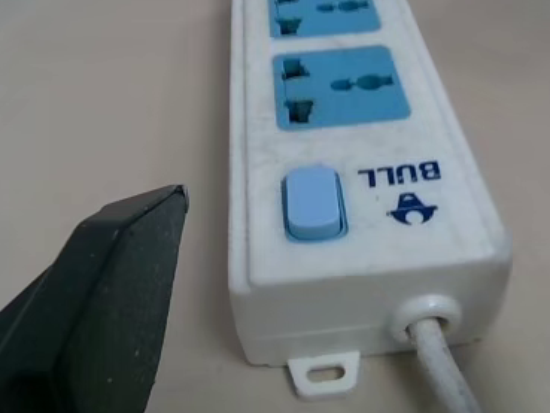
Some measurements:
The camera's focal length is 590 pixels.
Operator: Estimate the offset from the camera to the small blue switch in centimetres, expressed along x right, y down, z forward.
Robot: -0.2, 1.0, 11.9
